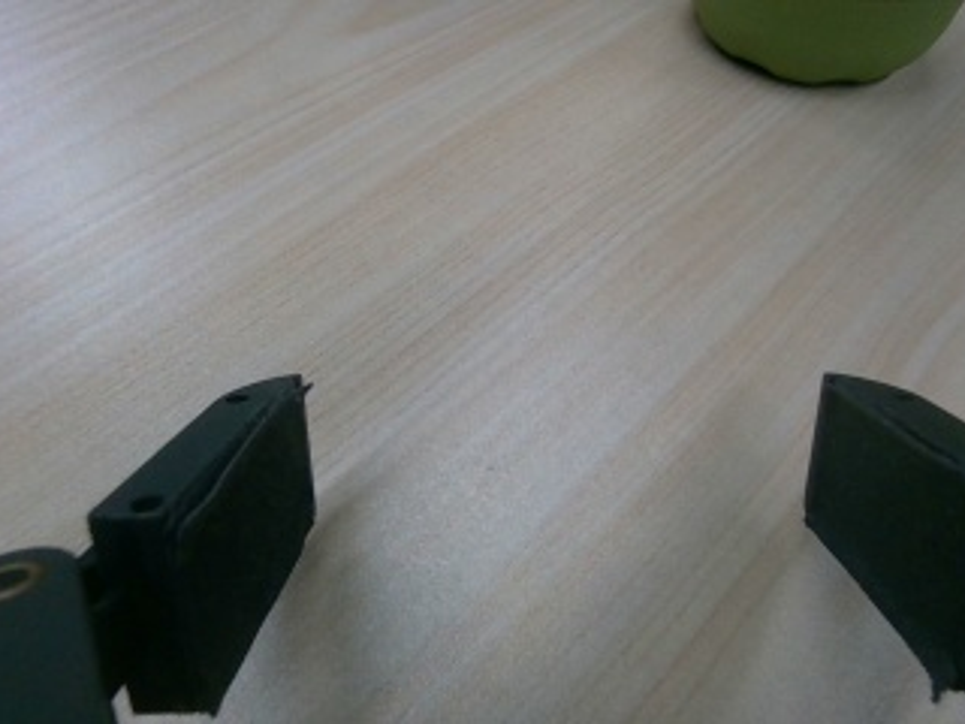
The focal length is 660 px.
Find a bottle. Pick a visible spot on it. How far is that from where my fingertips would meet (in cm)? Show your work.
Where the fingertips would meet: at (565, 405), depth ≈ 11.4 cm
Bottle: at (827, 34), depth ≈ 16.0 cm
Forward = object depth - fingertip depth = 16.0 - 11.4 = 4.6 cm
Right of the fingertips ≈ 6.9 cm
Down from the fingertips ≈ -8.8 cm
Straight-line distance = sqrt(forward^2 + right^2 + down^2) = sqrt(4.6^2 + 6.9^2 + (-8.8)^2) = 12.1 cm
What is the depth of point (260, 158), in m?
0.156
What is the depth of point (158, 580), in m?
0.061
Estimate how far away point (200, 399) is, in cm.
12.2
